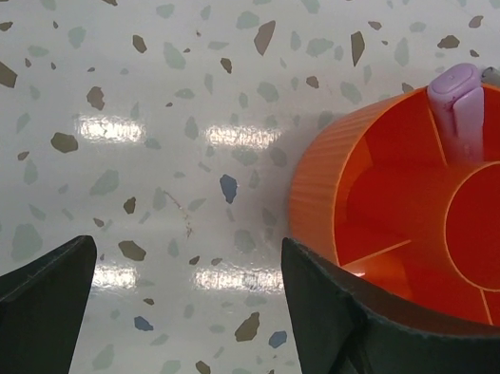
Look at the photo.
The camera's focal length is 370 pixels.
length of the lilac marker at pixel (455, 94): 4.8 cm
